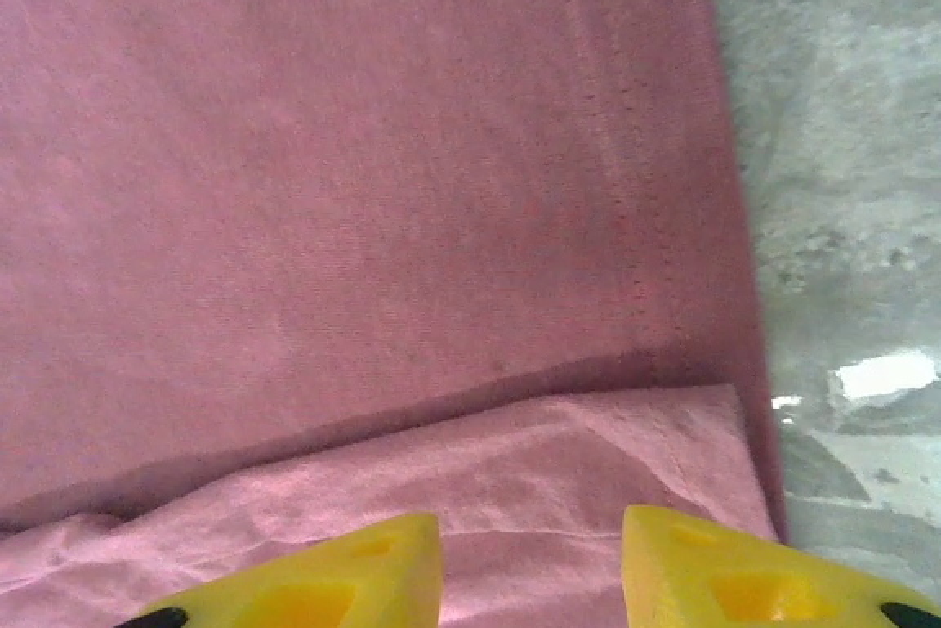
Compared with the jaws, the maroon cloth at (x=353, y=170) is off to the left.
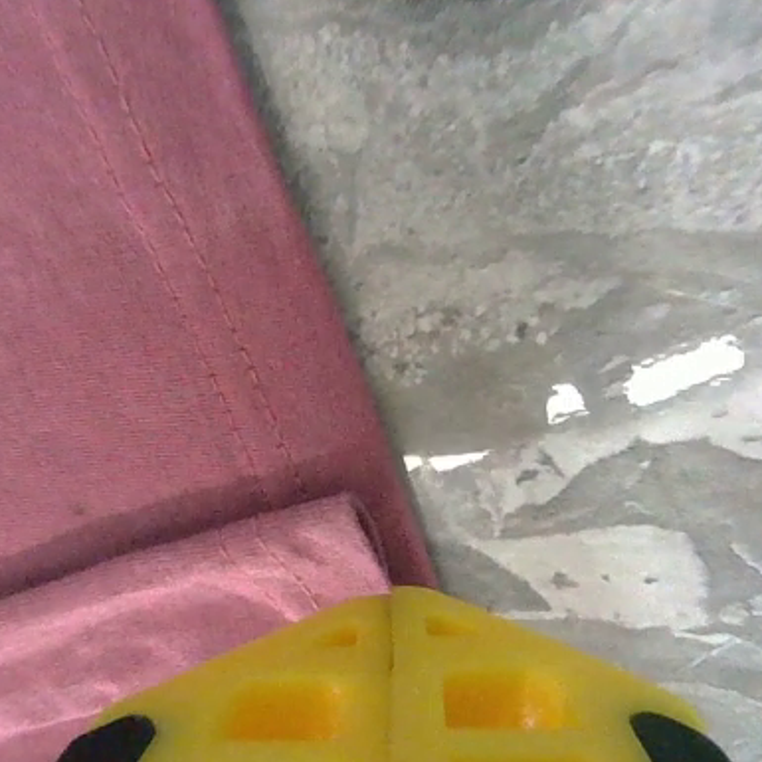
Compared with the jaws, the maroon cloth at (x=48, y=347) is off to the left.
